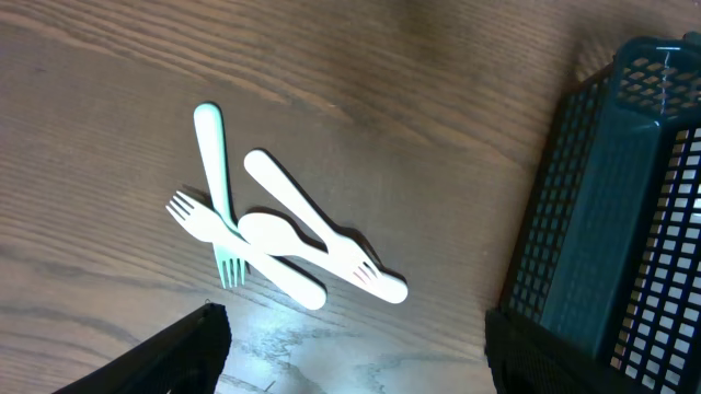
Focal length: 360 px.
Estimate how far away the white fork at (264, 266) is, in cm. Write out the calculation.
Actual span ≈ 16.1 cm
Edge pixels: (169, 201), (322, 306)
Span in the image = sqrt((322 - 169)^2 + (306 - 201)^2) = 186 px
Distance from the camera = focal length * actual span / span in the image = 360 * 16.1 / 186 = 31.2 cm
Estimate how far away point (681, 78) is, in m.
0.262
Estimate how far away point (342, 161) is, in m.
0.321
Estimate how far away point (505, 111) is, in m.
0.327
